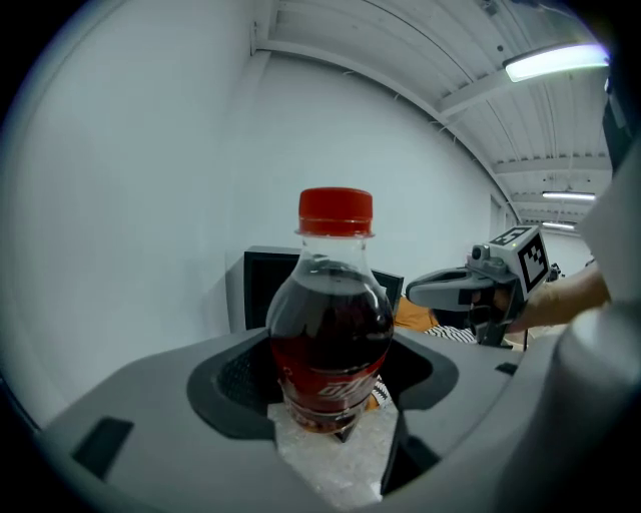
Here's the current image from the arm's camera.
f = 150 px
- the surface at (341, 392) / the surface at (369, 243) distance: 116.5 centimeters
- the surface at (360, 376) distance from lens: 7.8 centimeters
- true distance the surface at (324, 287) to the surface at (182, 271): 90.5 centimeters
